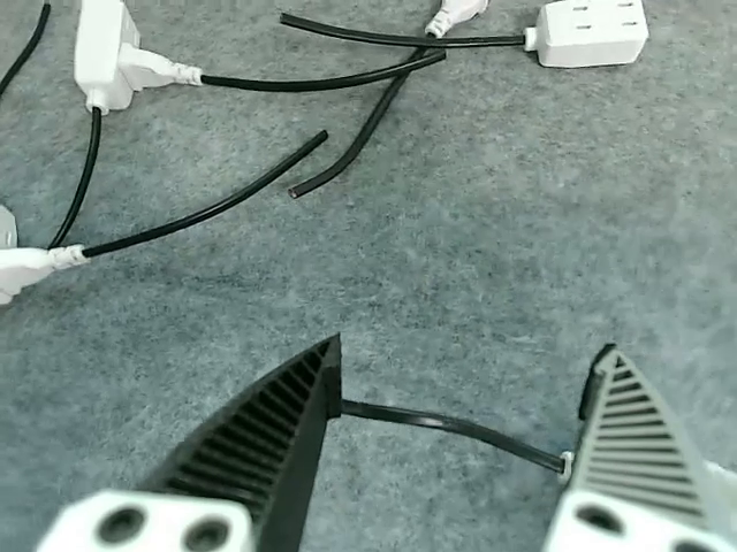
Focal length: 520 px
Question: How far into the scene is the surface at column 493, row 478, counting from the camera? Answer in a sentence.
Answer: From the lens, the surface at column 493, row 478 is about 20.6 centimetres away.

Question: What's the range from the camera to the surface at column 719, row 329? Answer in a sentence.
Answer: As far as I can tell, the surface at column 719, row 329 is 22.2 centimetres from the camera.

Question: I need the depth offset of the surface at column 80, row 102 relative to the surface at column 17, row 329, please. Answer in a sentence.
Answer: With the surface at column 17, row 329 set to zero depth, the surface at column 80, row 102 sits at 4.1 centimetres.

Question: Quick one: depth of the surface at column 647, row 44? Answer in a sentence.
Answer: Relative to the camera, the surface at column 647, row 44 sits at a depth of 27.4 centimetres.

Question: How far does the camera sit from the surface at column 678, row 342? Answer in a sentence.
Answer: The camera depth at the surface at column 678, row 342 is 22.1 centimetres.

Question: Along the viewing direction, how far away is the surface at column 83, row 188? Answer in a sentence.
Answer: From the lens, the surface at column 83, row 188 is about 25.3 centimetres away.

